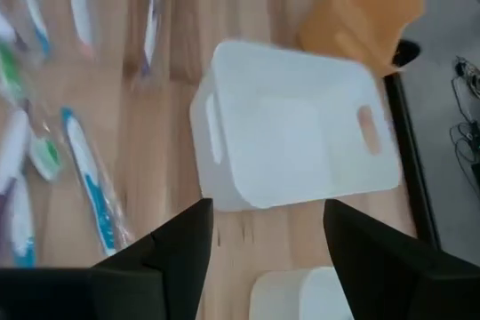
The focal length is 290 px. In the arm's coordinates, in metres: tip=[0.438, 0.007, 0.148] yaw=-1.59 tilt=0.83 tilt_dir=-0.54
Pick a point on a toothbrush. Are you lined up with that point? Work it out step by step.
Toothbrush: pixel (86, 165)
Spot straight below the gripper: (162, 239)
Offset right in the picture ≈ -0.067 m
Offset up in the picture ≈ 0.055 m
Picture right, in the arm's axes = (cos(yaw), sin(yaw)) = (cos(-1.59), sin(-1.59)) = (-0.019, -1.000)
Picture up, in the arm's axes = (-sin(yaw), cos(yaw)) = (1.000, -0.019)
Move = offset right × picture right + offset up × picture up = -0.067 × (-0.019, -1.000) + 0.055 × (1.000, -0.019) = (0.056, 0.066) m
New position = tip + move = (0.438, 0.007) + (0.056, 0.066) = (0.494, 0.073) m
Distance to move = √(0.056² + 0.066²) = 0.087 m
Lined up (within 0.02 m)? 0.087 ≥ 0.02, so no
